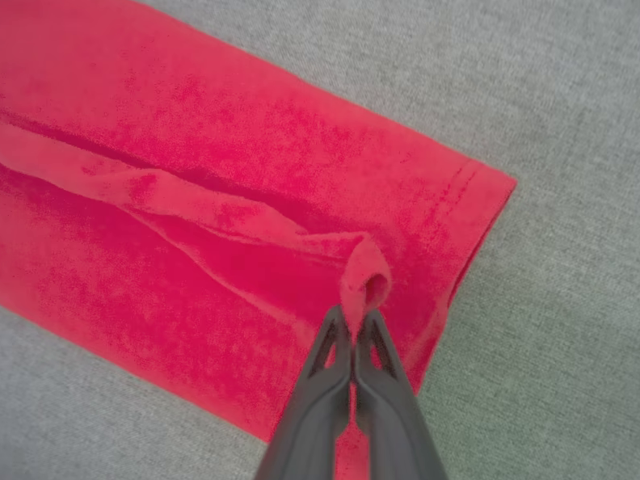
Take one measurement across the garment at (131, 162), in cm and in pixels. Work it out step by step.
True size: about 13.1 cm
Endpoints: (52, 330), (194, 30)
Size in pixels = sqrt((194 - 52)^2 + (330 - 30)^2) = 332 px
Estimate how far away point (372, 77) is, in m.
0.154
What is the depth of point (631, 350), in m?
0.136
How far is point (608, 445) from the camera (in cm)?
13.4
